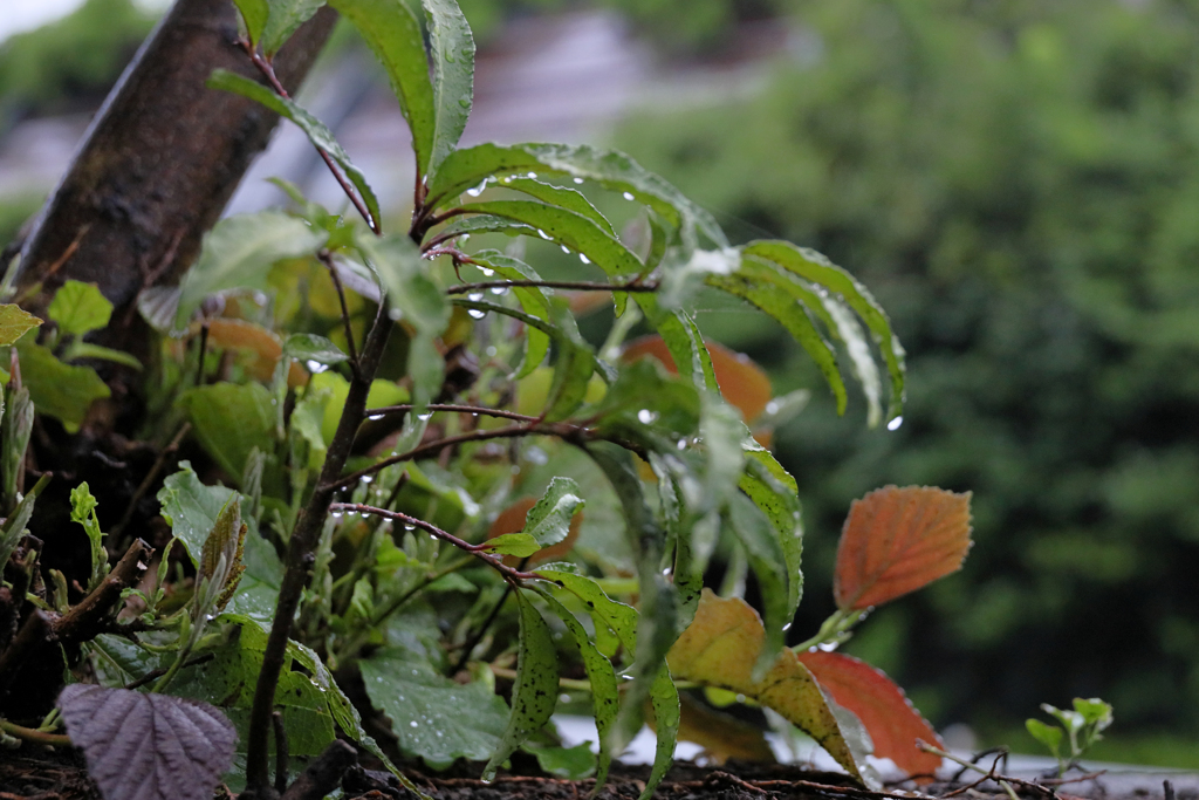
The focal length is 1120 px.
- What is the true length of the young leaf located at <597, 683>, not its size in pixels in centimetres?
- It's about 5.5 centimeters long.
- Estimate the physical length of the yellowing leaf located at <734, 665> from the picture. Give it in centimetres.
- 8.3 centimeters, roughly.
- If I'm looking through this camera, how far away is the young leaf located at <597, 683> in centimetres?
- Depth: 31.7 centimeters.
- Checking: how far is the yellowing leaf located at <734, 665> from my camera right now in centimetres?
- The depth is 41.4 centimeters.
